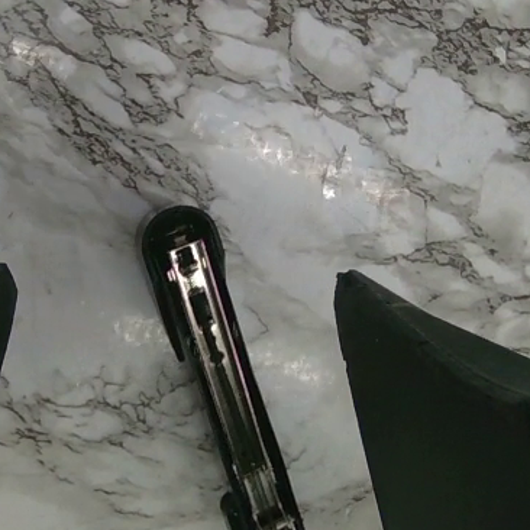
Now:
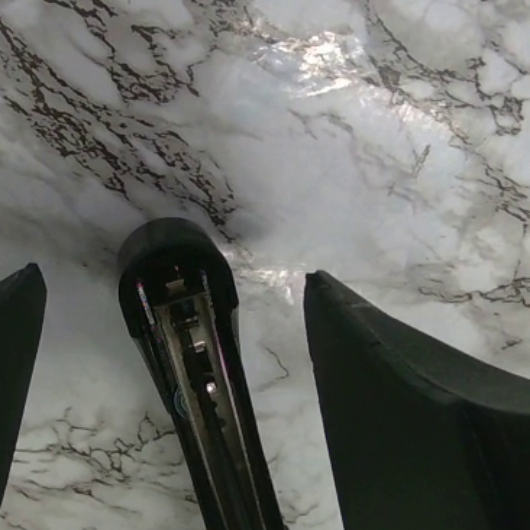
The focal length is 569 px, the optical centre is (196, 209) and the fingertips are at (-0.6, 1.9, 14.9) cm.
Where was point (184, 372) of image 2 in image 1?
[194, 319]
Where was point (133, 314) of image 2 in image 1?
[149, 282]
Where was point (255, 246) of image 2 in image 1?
[232, 225]
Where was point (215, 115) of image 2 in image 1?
[195, 130]
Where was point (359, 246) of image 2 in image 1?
[307, 222]
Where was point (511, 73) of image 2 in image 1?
[393, 91]
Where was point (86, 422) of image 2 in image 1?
[116, 378]
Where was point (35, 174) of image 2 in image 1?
[75, 179]
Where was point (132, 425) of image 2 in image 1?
[152, 379]
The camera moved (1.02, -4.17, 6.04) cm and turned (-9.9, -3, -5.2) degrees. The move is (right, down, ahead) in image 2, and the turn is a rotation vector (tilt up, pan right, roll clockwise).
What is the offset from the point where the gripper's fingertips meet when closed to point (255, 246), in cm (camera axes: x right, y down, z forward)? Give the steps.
In image 1: (232, 225)
Lens distortion: small
Without the rotation = (232, 225) rotated by (9.9, 3, 5.2) degrees = (265, 131)
Shift in y = 131 - 246 = -115 px
Pixels from centre = 131 - 209 = -78 px
Depth = (focal length * move down - pixels from centre * move ahead) / shift = (569 * (-4.17) - (-78) * 6.04) / (-115) = (-2372.73 - (-471.12)) / (-115) = -1901.61 / (-115) = 16.5 cm
Right of the camera = (x - centre x) * depth / focal length = (255 - 196) * 16.5 / 569 = 1.7 cm
Down from the camera = (y - centre y) * depth / focal length = (246 - 209) * 16.5 / 569 = 1.1 cm
From the fingertips = (right, down, depth) - fingertips = (1.7, 1.1, 16.5) - (-0.6, 1.9, 14.9) = (2.3, -0.8, 1.6) cm
Between the fingers? no
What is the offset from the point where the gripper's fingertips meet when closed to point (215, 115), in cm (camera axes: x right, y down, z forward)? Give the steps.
In image 1: (195, 130)
Lens distortion: small
Without the rotation = (195, 130) rotated by (9.9, 3, 5.2) degrees = (237, 28)
Shift in y = 28 - 115 = -87 px
Pixels from centre = 28 - 209 = -181 px
Depth = (focal length * move down - pixels from centre * move ahead) / shift = (569 * (-4.17) - (-181) * 6.04) / (-87) = (-2372.73 - (-1093.24)) / (-87) = -1279.49 / (-87) = 14.7 cm
Right of the camera = (x - centre x) * depth / focal length = (215 - 196) * 14.7 / 569 = 0.5 cm
Down from the camera = (y - centre y) * depth / focal length = (115 - 209) * 14.7 / 569 = -2.4 cm
From the fingertips = (right, down, depth) - fingertips = (0.5, -2.4, 14.7) - (-0.6, 1.9, 14.9) = (1.1, -4.3, -0.2) cm
Between the fingers? no
